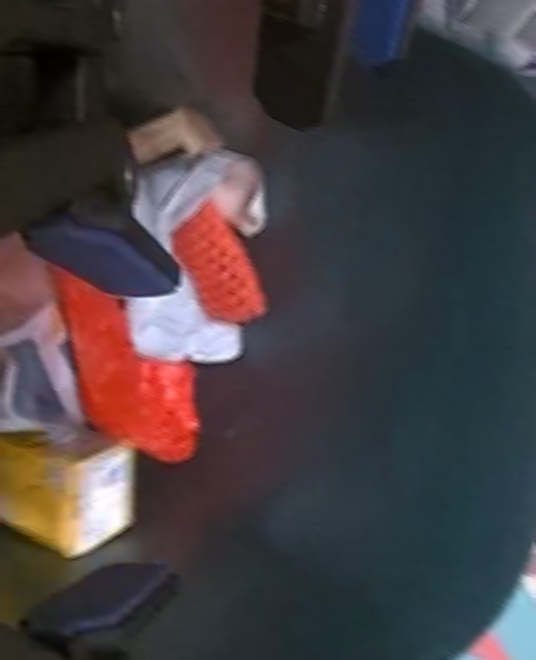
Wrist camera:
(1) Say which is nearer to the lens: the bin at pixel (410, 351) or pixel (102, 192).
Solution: pixel (102, 192)
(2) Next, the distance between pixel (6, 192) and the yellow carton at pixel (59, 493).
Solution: 0.260 m
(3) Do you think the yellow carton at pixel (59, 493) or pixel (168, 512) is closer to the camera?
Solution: the yellow carton at pixel (59, 493)
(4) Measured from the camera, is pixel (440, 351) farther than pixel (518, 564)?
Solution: yes
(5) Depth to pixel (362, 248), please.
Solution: 0.338 m
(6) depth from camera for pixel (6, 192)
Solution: 0.069 m
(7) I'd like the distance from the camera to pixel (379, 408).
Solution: 0.325 m
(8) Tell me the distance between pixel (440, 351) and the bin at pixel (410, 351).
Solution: 0.017 m
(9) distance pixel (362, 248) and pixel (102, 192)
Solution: 0.250 m
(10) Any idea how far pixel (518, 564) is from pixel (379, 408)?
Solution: 0.097 m
